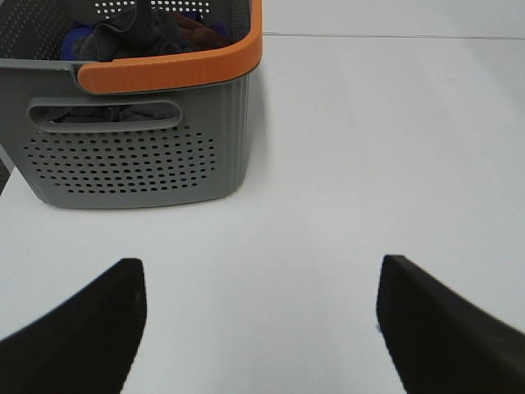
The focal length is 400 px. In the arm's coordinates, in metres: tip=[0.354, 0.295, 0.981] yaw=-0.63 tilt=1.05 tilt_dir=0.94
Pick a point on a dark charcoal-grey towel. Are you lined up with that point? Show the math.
Dark charcoal-grey towel: pixel (143, 28)
Where the gripper would land if it went straight down: below the picture
Error right in the picture ≈ -0.128 m
Error up in the picture ≈ 0.374 m
Picture right, in the arm's axes = (cos(yaw), sin(yaw)) = (cos(-0.63), sin(-0.63)) = (0.808, -0.589)
Picture up, in the arm's axes = (-sin(yaw), cos(yaw)) = (0.589, 0.808)
Move = error right * picture right + error up * picture up = -0.128 * (0.808, -0.589) + 0.374 * (0.589, 0.808) = (0.117, 0.378) m
Target = tip + move = (0.354, 0.295) + (0.117, 0.378) = (0.471, 0.673) m
Length of the move = sqrt(0.117^2 + 0.378^2) = 0.396 m
Lined up (within 0.02 m)? 0.396 >= 0.02, so no
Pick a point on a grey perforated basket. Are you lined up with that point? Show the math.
Grey perforated basket: pixel (124, 160)
Where the gripper would land if it went straight down: below the picture
Error right in the picture ≈ -0.123 m
Error up in the picture ≈ 0.202 m
Picture right, in the arm's axes = (cos(yaw), sin(yaw)) = (cos(-0.63), sin(-0.63)) = (0.808, -0.589)
Picture up, in the arm's axes = (-sin(yaw), cos(yaw)) = (0.589, 0.808)
Move = error right * picture right + error up * picture up = -0.123 * (0.808, -0.589) + 0.202 * (0.589, 0.808) = (0.020, 0.236) m
Target = tip + move = (0.354, 0.295) + (0.020, 0.236) = (0.374, 0.531) m
Length of the move = sqrt(0.020^2 + 0.236^2) = 0.237 m
Lined up (within 0.02 m)? 0.237 >= 0.02, so no
